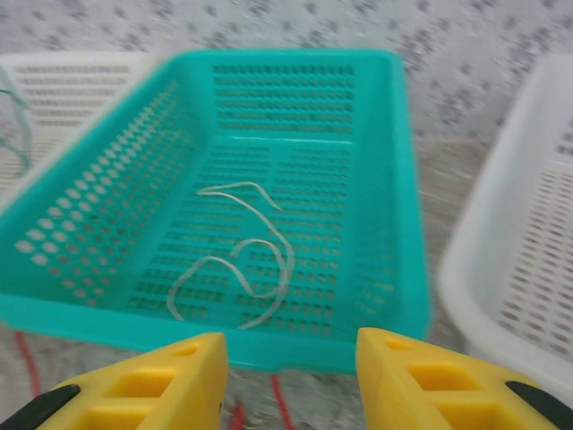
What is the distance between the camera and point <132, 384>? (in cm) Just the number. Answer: 7.1
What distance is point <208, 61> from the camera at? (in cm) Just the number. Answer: 41.1
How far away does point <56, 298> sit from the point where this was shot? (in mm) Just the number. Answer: 245
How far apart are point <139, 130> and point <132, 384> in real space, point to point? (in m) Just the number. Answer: 0.312
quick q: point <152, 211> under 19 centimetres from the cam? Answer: Nope.
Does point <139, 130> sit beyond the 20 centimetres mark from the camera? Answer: Yep.
